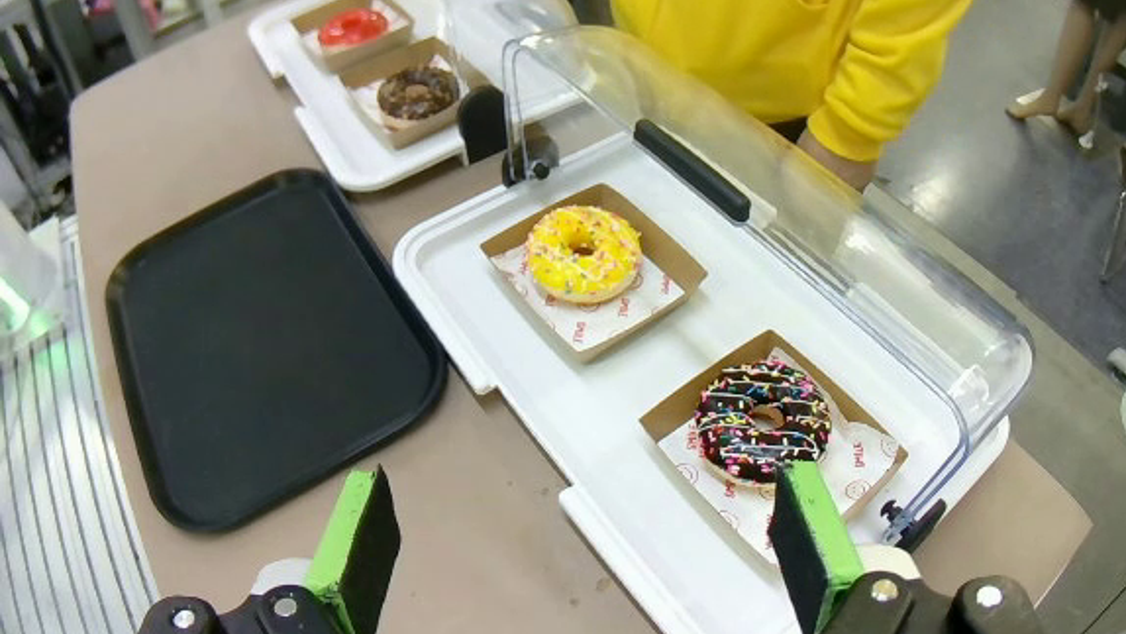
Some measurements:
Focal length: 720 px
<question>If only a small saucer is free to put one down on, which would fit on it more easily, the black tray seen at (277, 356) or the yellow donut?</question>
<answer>the yellow donut</answer>
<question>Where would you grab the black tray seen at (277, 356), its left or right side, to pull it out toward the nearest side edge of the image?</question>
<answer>left</answer>
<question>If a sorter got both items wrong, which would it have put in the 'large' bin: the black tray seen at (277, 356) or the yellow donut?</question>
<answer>the yellow donut</answer>
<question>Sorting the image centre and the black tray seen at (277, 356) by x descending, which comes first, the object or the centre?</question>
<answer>the centre</answer>
